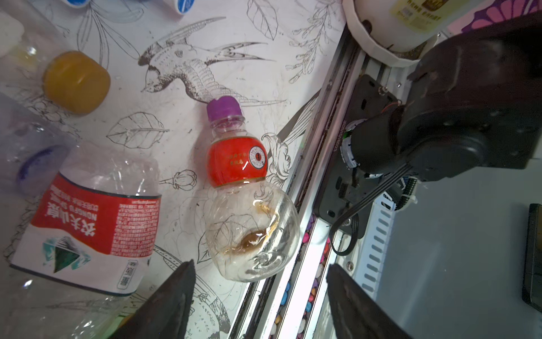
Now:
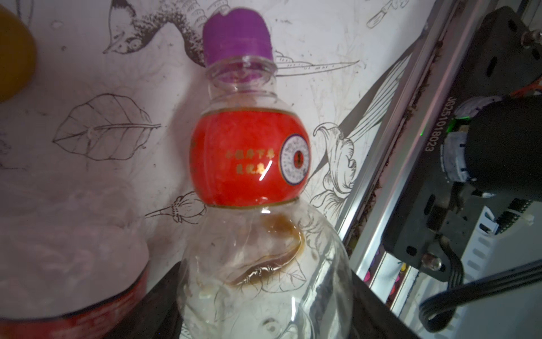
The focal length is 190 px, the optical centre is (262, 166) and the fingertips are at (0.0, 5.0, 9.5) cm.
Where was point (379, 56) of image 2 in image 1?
[298, 98]
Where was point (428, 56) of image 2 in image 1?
[334, 100]
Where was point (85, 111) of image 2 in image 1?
[127, 121]
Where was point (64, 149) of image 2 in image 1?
[112, 141]
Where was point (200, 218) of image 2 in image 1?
[191, 187]
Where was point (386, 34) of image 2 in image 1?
[300, 86]
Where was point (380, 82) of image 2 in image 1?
[300, 111]
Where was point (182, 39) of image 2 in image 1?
[184, 86]
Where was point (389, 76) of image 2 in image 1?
[305, 108]
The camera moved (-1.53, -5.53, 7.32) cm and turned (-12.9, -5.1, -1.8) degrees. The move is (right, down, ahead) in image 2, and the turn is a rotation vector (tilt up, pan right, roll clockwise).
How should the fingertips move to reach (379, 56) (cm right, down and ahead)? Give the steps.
Same point in image 1: (298, 98)
Lens distortion: small
Corrected for the turn = (298, 98) rotated by (12.9, 5.1, 1.8) degrees = (325, 44)
Disparity in x = 325 − 379 = -54 px
Pixels from centre = 325 − 262 = 63 px
Depth = (focal length × move right − pixels from centre × move ahead) ÷ disparity = (190 × (-1.53) − 63 × 7.32) ÷ (-54) = (-290.7 − 461.16) ÷ (-54) = -751.86 ÷ (-54) = 13.9 cm
Right of the camera ≈ 8.6 cm
Down from the camera ≈ -7.5 cm
Offset = (right, down, depth) − fingertips = (8.6, -7.5, 13.9) − (0.0, 5.0, 9.5) = (8.6, -12.5, 4.4) cm
Would the fingertips close on that exact spot? no
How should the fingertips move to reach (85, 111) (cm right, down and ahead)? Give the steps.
Same point in image 1: (127, 121)
Lens distortion: small
Corrected for the turn = (127, 121) rotated by (12.9, 5.1, 1.8) degrees = (143, 72)
Disparity in x = 143 − 85 = 58 px
Pixels from centre = 143 − 262 = -119 px
Depth = (focal length × move right − pixels from centre × move ahead) ÷ disparity = (190 × (-1.53) − (-119) × 7.32) ÷ 58 = (-290.7 − (-871.08)) ÷ 58 = 580.38 ÷ 58 = 10.0 cm
Right of the camera ≈ -9.3 cm
Down from the camera ≈ -2.7 cm
Offset = (right, down, depth) − fingertips = (-9.3, -2.7, 10.0) − (0.0, 5.0, 9.5) = (-9.3, -7.7, 0.5) cm
Would the fingertips close on that exact spot? no
